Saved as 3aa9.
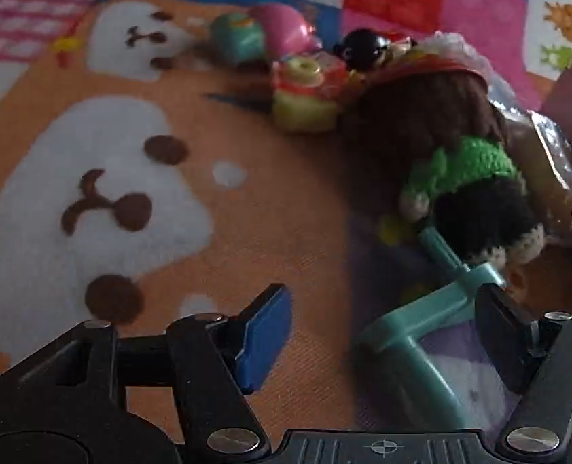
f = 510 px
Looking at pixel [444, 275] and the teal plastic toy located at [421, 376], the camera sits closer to the teal plastic toy located at [421, 376].
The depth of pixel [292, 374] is 18.4 cm.
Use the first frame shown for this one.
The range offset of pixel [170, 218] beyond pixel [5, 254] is 3.5 cm.
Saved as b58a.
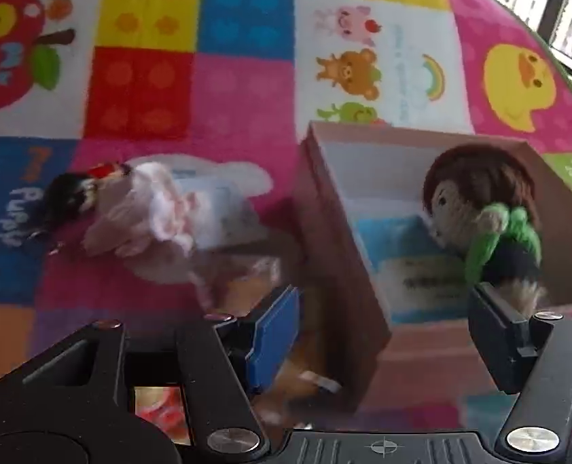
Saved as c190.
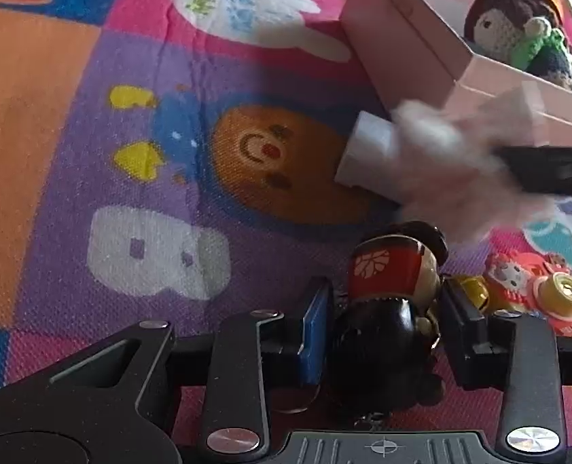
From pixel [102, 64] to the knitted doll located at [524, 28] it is 25.5 cm.
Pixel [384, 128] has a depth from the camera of 24.5 cm.
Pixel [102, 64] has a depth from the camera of 23.4 cm.
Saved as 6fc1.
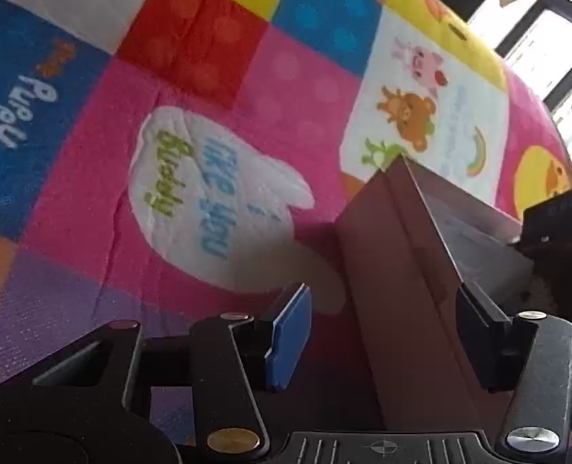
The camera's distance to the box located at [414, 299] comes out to 24.3 cm.
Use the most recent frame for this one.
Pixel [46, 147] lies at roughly 22.8 cm from the camera.
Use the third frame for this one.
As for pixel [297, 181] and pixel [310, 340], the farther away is pixel [297, 181].
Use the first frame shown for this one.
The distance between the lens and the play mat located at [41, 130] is 23.3 cm.
